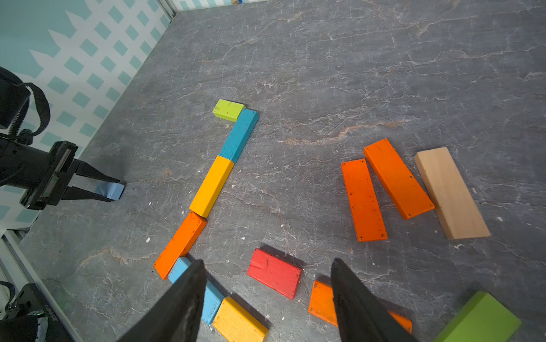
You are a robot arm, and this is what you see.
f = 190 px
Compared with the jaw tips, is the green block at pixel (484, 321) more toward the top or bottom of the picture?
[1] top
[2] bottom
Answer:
2
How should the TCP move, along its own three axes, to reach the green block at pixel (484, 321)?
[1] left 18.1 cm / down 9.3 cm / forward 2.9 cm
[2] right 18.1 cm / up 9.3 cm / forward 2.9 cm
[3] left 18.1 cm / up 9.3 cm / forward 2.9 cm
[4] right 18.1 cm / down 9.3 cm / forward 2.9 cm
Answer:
4
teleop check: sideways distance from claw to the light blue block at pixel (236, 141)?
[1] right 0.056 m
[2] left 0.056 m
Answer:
2
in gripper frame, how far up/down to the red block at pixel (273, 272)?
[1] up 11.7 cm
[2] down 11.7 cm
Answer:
2
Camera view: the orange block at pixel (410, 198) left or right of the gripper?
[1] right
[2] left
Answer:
1
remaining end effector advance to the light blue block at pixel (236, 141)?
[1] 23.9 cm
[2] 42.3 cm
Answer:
1
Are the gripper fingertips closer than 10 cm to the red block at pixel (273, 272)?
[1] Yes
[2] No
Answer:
2
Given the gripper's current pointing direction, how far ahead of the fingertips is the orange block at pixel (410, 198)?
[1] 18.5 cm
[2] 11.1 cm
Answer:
2
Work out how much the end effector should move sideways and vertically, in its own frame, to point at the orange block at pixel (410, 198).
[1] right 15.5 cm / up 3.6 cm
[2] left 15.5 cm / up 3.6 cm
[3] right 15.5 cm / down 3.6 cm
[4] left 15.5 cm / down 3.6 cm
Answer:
3
